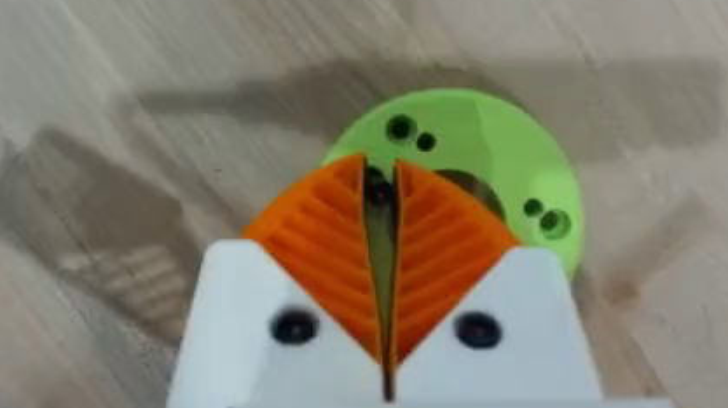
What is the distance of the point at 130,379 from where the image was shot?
23.7 centimetres

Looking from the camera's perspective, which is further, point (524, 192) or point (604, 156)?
point (604, 156)

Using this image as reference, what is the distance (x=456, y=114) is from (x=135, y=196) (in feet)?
0.381

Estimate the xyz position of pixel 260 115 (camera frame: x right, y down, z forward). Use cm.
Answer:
(-3.6, -3.1, 22.0)

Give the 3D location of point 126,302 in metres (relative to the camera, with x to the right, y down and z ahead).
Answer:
(-0.085, 0.035, 0.232)

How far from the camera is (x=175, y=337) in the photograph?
0.768 feet

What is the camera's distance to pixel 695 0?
21.1 cm

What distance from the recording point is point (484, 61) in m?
0.216

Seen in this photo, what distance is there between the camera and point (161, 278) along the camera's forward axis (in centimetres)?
23.0

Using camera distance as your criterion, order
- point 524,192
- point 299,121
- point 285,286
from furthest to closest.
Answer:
point 299,121, point 524,192, point 285,286

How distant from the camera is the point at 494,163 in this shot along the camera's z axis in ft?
0.642

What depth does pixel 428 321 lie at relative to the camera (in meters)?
0.152

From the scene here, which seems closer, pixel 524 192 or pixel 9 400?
pixel 524 192

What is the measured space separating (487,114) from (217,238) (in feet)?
0.342

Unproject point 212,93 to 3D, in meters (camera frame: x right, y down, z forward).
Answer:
(-0.053, -0.038, 0.219)

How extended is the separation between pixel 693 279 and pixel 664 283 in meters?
0.011

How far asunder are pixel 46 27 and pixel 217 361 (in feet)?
0.487

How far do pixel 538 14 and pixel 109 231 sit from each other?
0.550ft

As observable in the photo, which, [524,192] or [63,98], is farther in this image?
[63,98]

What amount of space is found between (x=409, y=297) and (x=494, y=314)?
0.074ft

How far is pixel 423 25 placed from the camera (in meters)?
0.214

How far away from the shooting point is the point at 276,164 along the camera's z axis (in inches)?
8.78

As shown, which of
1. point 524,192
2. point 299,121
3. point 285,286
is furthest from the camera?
point 299,121
